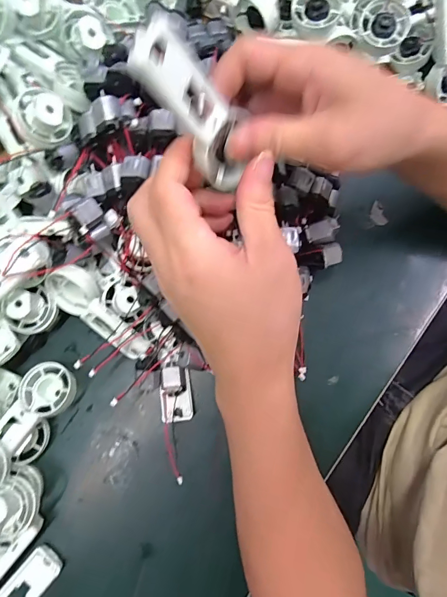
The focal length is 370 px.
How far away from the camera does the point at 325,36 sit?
30.5cm

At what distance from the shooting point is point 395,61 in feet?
1.134

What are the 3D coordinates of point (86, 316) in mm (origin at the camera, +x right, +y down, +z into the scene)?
(-108, 14, 293)

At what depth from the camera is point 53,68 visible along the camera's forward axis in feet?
0.922

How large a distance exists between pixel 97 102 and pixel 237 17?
0.174m

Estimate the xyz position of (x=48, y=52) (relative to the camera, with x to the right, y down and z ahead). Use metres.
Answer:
(-0.135, -0.190, 0.286)

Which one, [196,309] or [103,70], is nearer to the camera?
[196,309]

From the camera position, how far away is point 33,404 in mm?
286

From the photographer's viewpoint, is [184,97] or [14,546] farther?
[14,546]

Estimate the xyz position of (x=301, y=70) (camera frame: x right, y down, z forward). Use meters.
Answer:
(0.042, -0.123, 0.201)

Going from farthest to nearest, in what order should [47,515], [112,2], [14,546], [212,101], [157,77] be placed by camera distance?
1. [112,2]
2. [47,515]
3. [14,546]
4. [212,101]
5. [157,77]

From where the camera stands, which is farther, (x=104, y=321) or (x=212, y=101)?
(x=104, y=321)

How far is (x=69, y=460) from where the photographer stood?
30.2 cm

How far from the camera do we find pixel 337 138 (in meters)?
0.201

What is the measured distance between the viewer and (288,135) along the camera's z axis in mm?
205

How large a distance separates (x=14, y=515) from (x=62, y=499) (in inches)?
1.57

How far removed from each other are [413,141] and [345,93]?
48mm

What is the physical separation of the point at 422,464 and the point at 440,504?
7.3 cm

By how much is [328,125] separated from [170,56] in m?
0.089

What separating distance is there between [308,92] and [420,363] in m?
0.359

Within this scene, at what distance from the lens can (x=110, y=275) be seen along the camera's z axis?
31.4 centimetres

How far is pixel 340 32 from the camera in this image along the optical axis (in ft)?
1.002

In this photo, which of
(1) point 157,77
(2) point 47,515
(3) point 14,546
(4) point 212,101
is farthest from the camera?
(2) point 47,515
